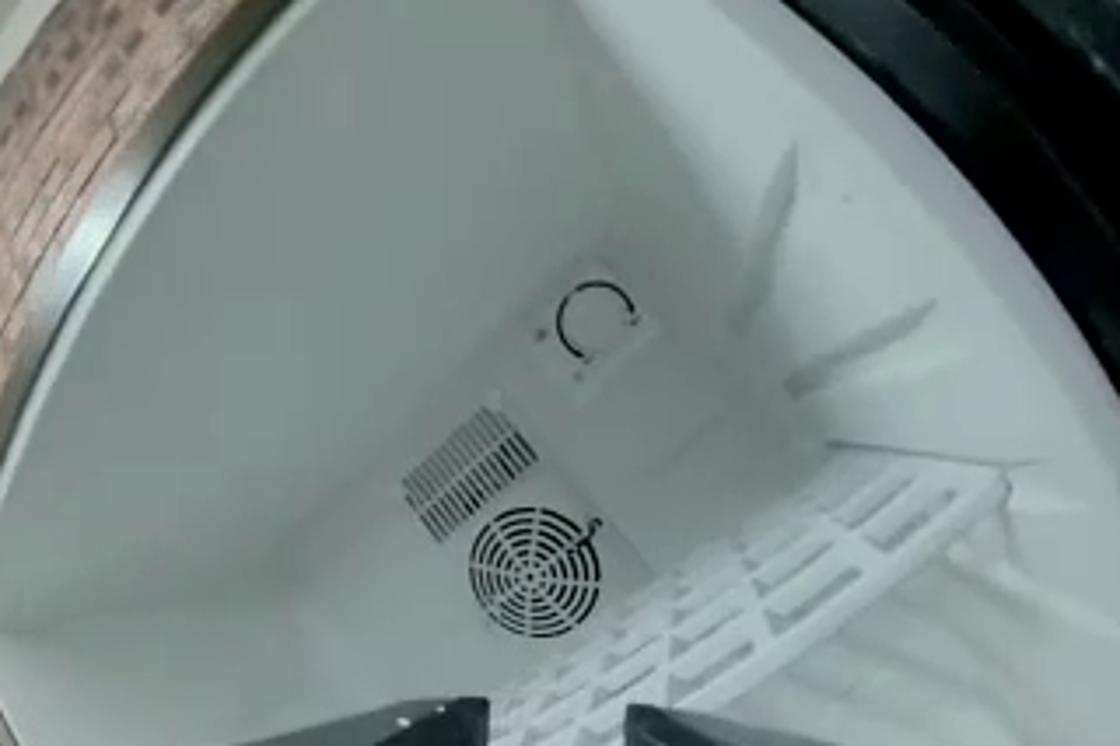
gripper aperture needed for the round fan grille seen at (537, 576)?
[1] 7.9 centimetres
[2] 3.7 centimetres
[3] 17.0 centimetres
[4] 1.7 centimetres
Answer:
1
